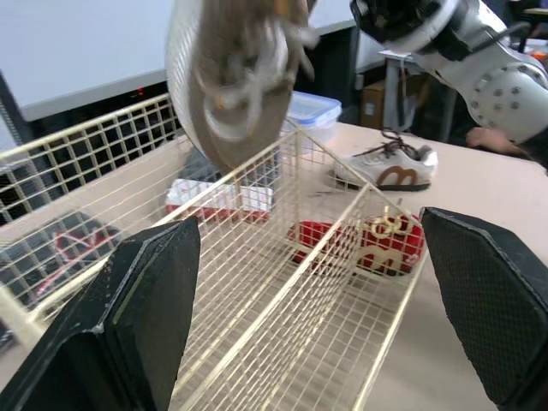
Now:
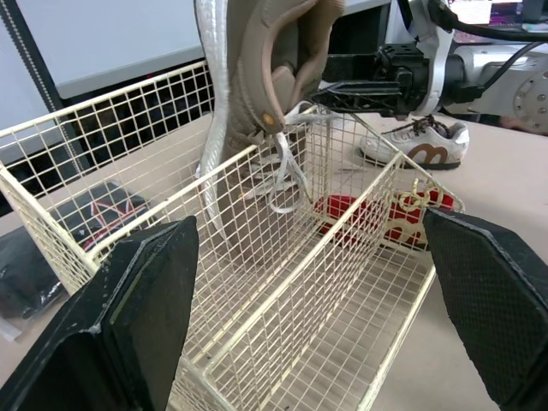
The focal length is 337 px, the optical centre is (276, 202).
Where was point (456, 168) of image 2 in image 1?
[426, 189]
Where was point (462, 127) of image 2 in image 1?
[430, 149]
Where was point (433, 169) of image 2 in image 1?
[404, 190]
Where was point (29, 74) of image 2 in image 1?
out of view
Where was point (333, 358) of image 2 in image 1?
[313, 384]
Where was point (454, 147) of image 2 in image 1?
[423, 169]
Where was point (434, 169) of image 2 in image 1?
[405, 191]
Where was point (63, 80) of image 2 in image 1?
[30, 102]
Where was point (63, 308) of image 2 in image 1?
on the gripper
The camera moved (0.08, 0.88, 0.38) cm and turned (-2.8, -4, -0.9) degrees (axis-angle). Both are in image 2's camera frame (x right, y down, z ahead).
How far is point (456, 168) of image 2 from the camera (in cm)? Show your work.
In image 1: (426, 189)
Lens distortion: small
With the camera's turn undone = (426, 189) rotated by (2.8, 4, 0.9) degrees = (456, 174)
Disparity in y = 174 - 168 = 6 px, too small to triangulate
Estimated depth ≈ 53.2 cm
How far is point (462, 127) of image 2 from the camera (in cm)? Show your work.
In image 1: (430, 149)
Lens distortion: small
With the camera's turn undone = (430, 149) rotated by (2.8, 4, 0.9) degrees = (462, 132)
Disparity in y = 132 - 127 = 5 px, too small to triangulate
Estimated depth ≈ 52.8 cm
